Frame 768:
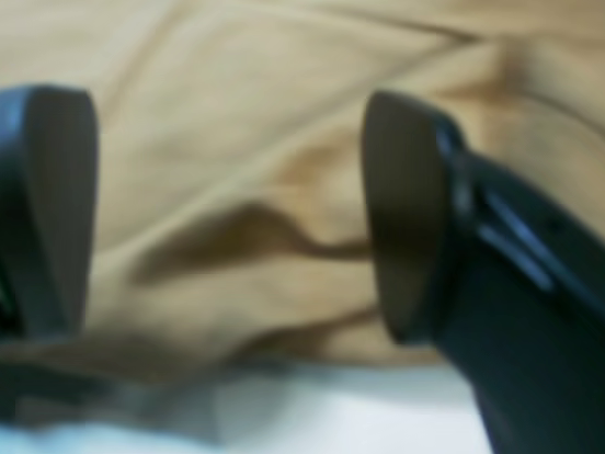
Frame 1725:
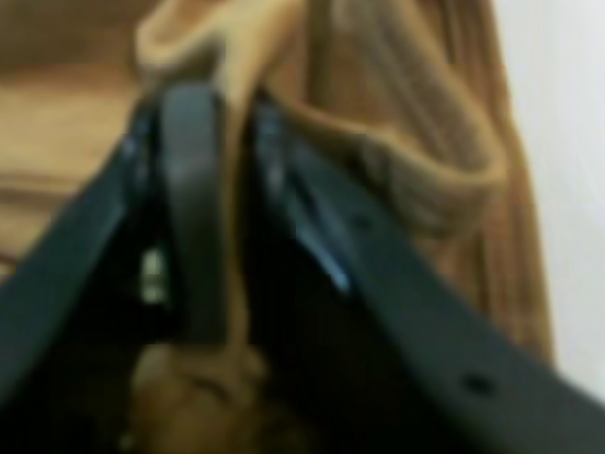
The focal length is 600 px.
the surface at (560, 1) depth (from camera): 13 centimetres
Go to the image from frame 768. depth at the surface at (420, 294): 9 centimetres
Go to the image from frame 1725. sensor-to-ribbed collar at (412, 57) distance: 11 centimetres
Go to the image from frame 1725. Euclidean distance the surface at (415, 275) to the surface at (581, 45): 8 centimetres
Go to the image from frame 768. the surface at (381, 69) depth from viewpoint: 24 centimetres
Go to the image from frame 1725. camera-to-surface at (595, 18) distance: 13 centimetres
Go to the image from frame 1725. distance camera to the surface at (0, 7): 14 centimetres
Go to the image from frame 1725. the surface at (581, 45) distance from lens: 13 centimetres
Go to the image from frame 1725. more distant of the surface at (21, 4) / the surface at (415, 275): the surface at (21, 4)
